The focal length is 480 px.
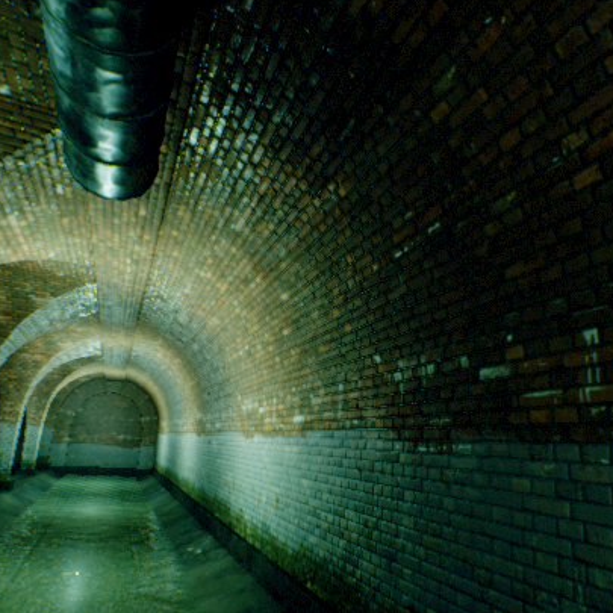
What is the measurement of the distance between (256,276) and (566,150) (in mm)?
4270

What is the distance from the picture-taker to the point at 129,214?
5968 mm

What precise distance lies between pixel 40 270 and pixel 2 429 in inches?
300

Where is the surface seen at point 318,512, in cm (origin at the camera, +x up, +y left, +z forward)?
(-219, -13, 490)

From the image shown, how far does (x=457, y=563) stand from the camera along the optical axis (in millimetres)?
2858

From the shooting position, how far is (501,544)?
2568 millimetres

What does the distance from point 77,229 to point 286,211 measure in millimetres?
3427

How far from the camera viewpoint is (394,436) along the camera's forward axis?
379 centimetres

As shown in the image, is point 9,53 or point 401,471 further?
point 9,53

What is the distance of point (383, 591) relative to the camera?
11.6 ft

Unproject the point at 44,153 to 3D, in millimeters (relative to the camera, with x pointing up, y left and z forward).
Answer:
(1420, 2481, 4926)

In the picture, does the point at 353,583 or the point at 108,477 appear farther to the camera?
the point at 108,477

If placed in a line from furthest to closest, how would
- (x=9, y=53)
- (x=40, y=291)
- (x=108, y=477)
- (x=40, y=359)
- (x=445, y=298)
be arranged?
(x=108, y=477) → (x=40, y=359) → (x=40, y=291) → (x=9, y=53) → (x=445, y=298)

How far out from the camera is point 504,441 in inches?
106

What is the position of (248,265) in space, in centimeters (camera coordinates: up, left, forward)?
(47, 70, 616)

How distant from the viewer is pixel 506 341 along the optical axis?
9.14ft

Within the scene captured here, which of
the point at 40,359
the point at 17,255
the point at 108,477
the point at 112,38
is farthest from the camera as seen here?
the point at 108,477

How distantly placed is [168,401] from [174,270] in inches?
480

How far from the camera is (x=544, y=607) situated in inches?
88.0

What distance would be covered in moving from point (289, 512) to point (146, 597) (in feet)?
7.57

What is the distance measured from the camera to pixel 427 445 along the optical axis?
3.36 m

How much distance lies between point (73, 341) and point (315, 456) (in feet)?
35.4

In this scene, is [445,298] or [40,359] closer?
[445,298]
